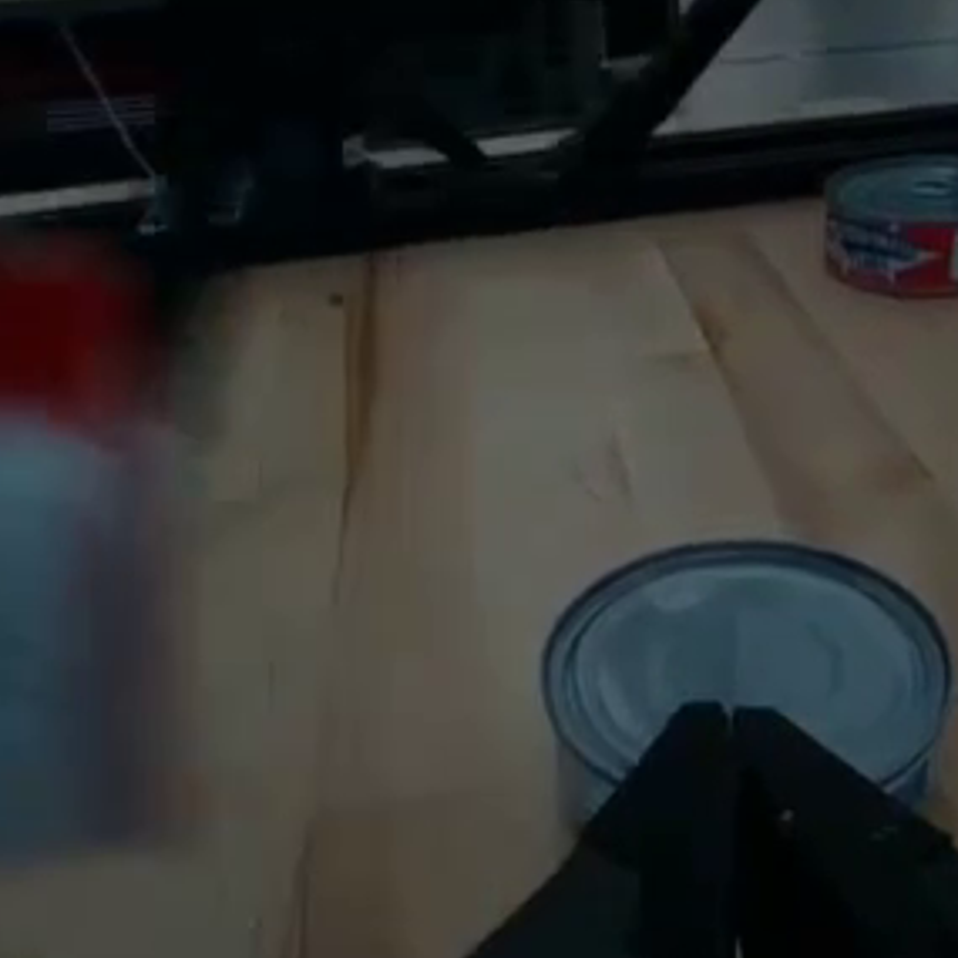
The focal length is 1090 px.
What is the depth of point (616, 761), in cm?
21.3
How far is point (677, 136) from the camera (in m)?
0.596
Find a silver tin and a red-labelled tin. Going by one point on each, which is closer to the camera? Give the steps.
Silver tin: pixel (754, 620), depth ≈ 24.5 cm
Red-labelled tin: pixel (919, 210), depth ≈ 45.3 cm
Compare the depths: 24.5 < 45.3
Closer: silver tin
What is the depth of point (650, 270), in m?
0.503
